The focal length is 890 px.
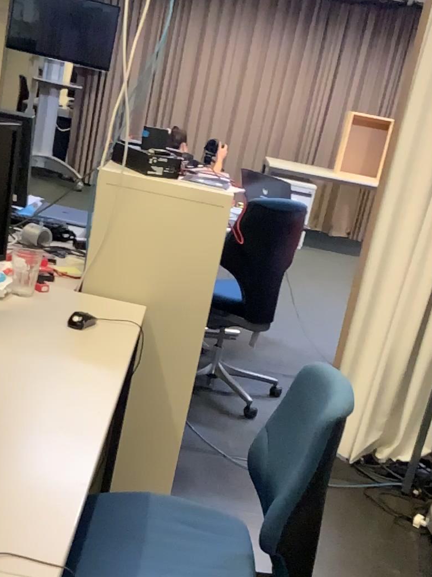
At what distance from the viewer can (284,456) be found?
76.4 inches

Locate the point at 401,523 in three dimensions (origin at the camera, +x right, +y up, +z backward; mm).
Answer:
(712, -896, -3358)

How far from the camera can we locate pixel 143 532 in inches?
78.8

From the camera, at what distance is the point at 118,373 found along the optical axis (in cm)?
216

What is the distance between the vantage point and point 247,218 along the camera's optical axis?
3.73 metres

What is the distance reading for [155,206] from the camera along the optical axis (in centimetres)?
274

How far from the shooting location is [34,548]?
1.30 m

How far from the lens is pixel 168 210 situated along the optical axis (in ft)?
8.98

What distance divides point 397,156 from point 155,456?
1.51 m

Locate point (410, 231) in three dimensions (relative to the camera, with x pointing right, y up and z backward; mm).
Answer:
(761, 220, -3557)

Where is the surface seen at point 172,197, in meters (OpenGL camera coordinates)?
(-0.13, 0.27, -2.74)

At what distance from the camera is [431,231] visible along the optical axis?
3.56 m

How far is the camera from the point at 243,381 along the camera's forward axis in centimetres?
453
